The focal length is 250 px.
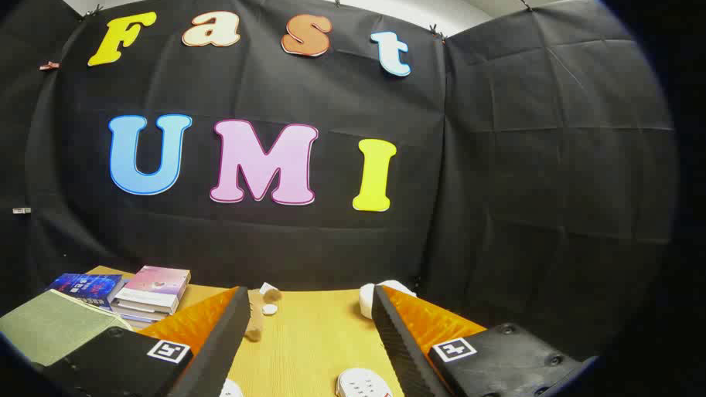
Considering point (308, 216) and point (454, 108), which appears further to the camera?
point (454, 108)

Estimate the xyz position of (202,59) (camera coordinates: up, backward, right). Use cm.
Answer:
(55.4, -63.2, -49.7)

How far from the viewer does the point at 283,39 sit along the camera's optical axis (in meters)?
0.730

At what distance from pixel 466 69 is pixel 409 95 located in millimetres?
322

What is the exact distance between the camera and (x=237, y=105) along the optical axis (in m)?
0.708

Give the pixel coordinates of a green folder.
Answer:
(51, 327)

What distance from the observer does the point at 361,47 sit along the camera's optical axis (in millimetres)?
848

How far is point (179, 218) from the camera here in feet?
2.270

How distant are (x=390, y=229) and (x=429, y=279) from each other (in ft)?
1.135

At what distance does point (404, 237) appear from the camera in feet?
3.248

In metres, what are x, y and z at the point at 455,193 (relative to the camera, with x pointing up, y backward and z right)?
(0.019, -0.972, 0.419)

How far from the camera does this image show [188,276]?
0.594 meters

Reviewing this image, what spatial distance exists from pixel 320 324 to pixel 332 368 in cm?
18.7

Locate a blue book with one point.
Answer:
[84, 284]

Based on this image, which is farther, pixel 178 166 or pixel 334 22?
pixel 334 22

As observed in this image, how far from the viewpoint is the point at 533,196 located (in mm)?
693

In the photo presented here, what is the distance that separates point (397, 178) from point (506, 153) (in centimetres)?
43.1

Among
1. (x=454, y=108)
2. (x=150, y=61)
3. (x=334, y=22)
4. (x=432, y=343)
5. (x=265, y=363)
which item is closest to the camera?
(x=432, y=343)

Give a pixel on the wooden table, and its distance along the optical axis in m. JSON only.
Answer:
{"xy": [301, 355], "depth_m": 0.443}

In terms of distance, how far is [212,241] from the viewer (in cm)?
73.9
